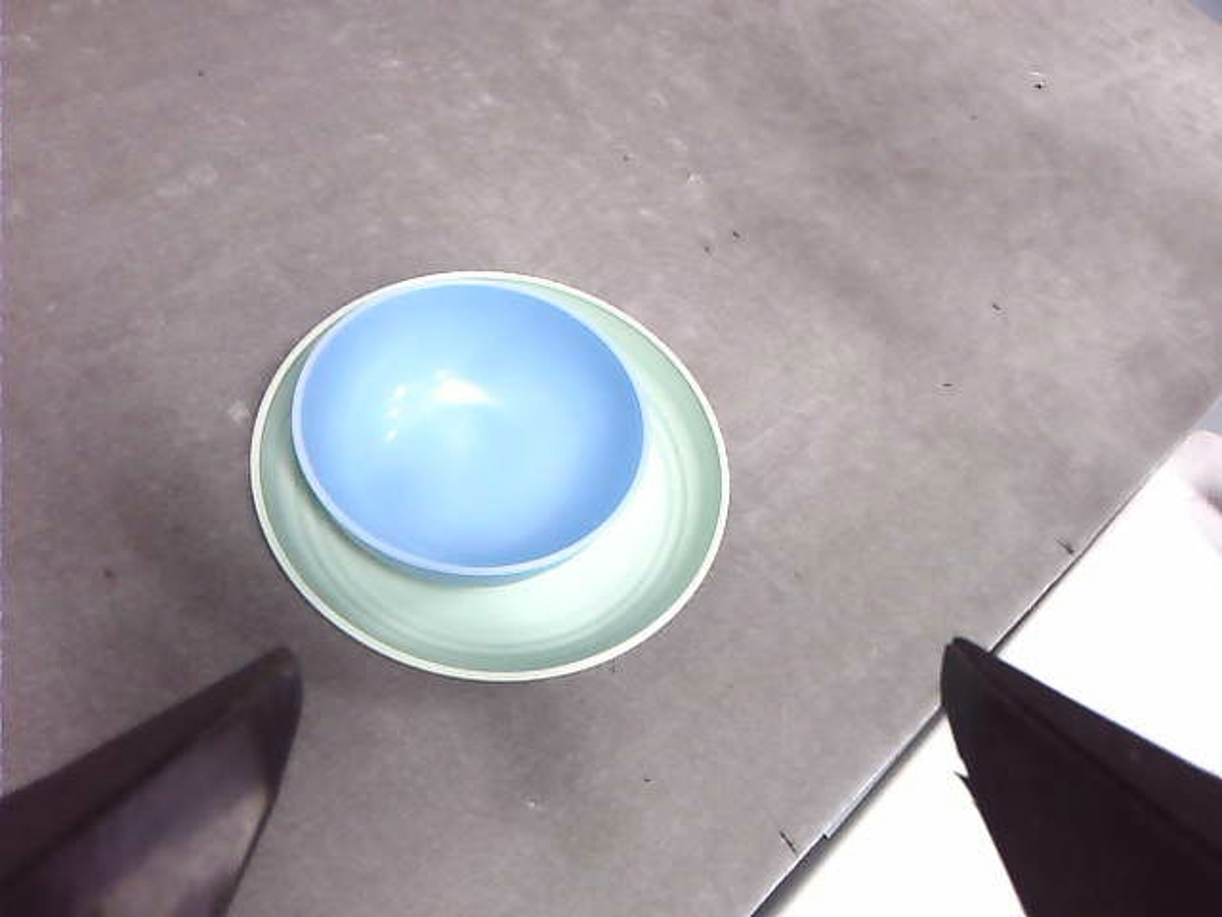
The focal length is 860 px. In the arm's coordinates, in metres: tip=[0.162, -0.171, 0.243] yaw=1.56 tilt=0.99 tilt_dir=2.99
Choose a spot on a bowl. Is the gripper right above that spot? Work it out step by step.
Bowl: at (468, 426)
Spot straight below the gripper: (506, 913)
Error right in the image ≈ -0.033 m
Error up in the image ≈ 0.197 m
Image right, in the arm's axes = (cos(yaw), sin(yaw)) = (cos(1.56), sin(1.56)) = (0.011, 1.000)
Image up, in the arm's axes = (-sin(yaw), cos(yaw)) = (-1.000, 0.011)
Move = error right · image right + error up · image up = -0.033 · (0.011, 1.000) + 0.197 · (-1.000, 0.011) = (-0.197, -0.031) m
Goal = tip + move = (0.162, -0.171) + (-0.197, -0.031) = (-0.035, -0.202) m
Length of the move = √((-0.197)² + (-0.031)²) = 0.199 m
Lined up (within 0.02 m)? 0.199 ≥ 0.02, so no
